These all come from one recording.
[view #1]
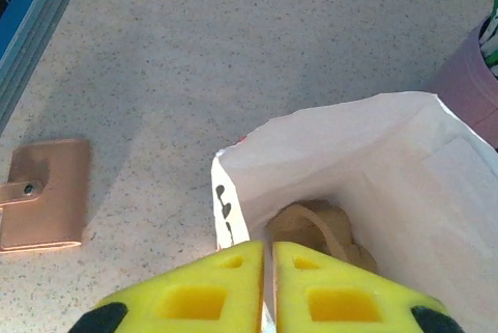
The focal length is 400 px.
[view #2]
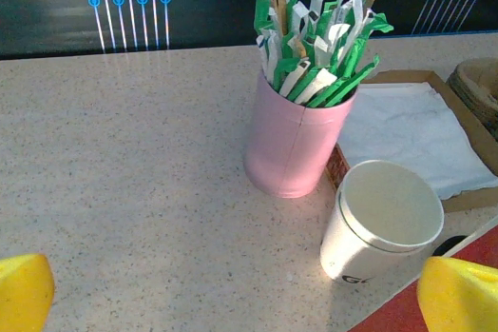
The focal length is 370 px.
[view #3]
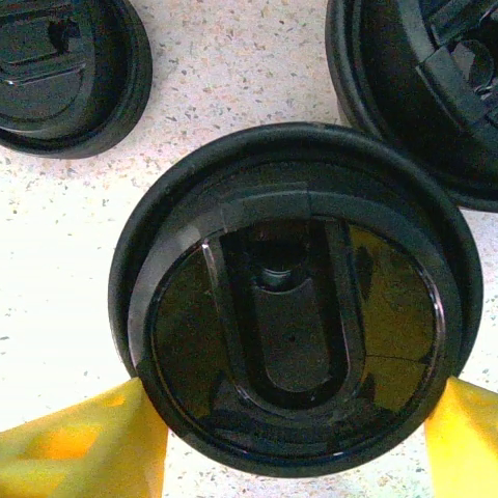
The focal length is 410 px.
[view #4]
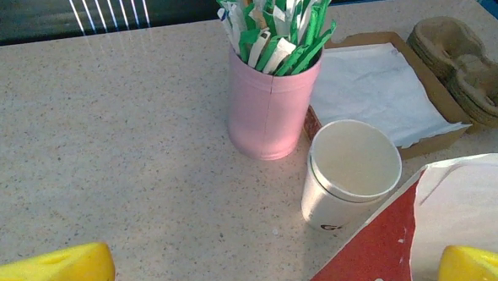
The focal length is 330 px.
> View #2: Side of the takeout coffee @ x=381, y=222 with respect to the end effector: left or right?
right
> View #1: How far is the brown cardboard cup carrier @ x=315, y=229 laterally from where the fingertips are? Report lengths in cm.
3.9 centimeters to the right
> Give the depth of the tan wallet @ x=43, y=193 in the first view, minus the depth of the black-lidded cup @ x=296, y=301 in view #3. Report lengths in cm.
30.5 centimeters
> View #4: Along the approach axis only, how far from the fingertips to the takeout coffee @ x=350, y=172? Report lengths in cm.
26.2 centimeters
